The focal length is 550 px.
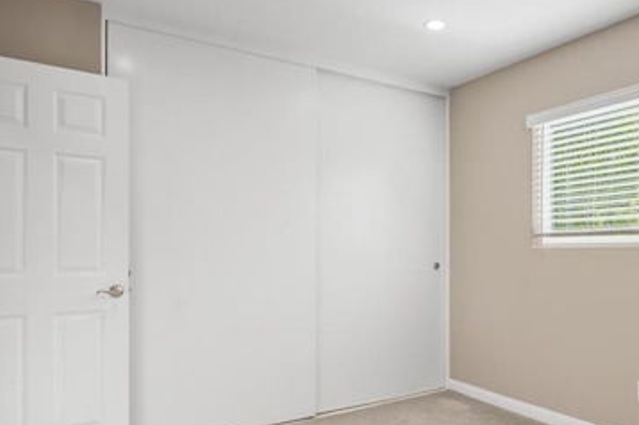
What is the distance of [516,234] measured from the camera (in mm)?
3810

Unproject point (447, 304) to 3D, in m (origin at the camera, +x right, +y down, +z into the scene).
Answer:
(1.07, 0.77, 4.48)

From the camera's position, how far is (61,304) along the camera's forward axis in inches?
120

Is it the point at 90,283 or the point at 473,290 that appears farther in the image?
the point at 473,290

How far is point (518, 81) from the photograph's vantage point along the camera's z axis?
3.87 metres

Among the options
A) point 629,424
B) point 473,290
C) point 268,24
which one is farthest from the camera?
point 473,290

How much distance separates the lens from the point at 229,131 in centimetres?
371

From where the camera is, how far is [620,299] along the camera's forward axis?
3002 mm

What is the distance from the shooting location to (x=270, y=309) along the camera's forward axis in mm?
3755

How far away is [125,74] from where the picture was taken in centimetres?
346

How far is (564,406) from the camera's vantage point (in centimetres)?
331

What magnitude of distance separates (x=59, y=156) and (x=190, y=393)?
152 cm

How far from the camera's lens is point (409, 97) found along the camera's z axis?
4466mm

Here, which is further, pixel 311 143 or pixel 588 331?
pixel 311 143

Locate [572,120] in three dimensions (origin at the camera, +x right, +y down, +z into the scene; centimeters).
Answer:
(163, -59, 343)

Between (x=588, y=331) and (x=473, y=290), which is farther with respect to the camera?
(x=473, y=290)

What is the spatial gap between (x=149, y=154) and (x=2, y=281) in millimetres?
1005

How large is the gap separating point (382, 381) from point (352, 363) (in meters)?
0.32

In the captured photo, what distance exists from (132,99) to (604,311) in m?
3.04

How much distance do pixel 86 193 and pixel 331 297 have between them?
5.59 feet

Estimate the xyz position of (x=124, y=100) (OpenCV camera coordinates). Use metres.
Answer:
(-1.03, -0.59, 3.28)

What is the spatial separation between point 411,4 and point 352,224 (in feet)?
5.35

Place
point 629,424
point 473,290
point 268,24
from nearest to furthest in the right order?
point 629,424, point 268,24, point 473,290
